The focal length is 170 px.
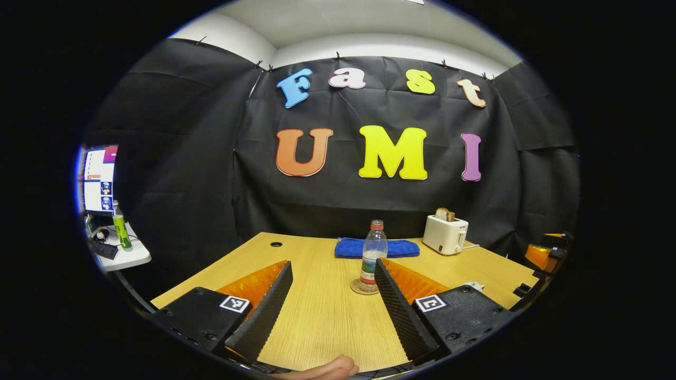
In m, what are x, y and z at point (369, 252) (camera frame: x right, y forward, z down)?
(0.073, 0.351, 0.155)

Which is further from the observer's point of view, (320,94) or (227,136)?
(320,94)

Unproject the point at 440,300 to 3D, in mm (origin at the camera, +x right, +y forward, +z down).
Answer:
(58, 60, 69)

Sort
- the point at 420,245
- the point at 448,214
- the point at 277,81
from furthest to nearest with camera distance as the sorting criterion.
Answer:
the point at 277,81, the point at 420,245, the point at 448,214

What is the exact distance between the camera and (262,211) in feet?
2.692

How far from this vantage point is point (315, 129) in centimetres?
81.5

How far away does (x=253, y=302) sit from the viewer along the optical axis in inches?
2.94

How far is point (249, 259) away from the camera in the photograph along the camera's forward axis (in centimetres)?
46.6

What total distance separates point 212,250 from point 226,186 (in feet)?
1.288

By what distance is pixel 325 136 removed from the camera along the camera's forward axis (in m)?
0.806

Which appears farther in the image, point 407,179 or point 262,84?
point 262,84

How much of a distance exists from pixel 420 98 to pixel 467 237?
935 millimetres

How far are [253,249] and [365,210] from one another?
1.707ft

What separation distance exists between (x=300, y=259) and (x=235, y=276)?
23.9 cm

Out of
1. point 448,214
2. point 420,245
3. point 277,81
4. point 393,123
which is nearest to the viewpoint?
point 448,214

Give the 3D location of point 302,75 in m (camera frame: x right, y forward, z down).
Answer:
(-0.224, 0.825, -0.868)

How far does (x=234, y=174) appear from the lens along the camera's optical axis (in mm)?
789

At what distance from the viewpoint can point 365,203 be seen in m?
0.765

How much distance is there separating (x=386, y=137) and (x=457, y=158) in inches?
15.22

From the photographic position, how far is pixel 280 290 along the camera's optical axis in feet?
0.340

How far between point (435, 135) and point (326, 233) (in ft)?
2.624

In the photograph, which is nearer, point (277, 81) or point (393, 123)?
point (393, 123)

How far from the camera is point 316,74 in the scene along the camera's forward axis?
818mm
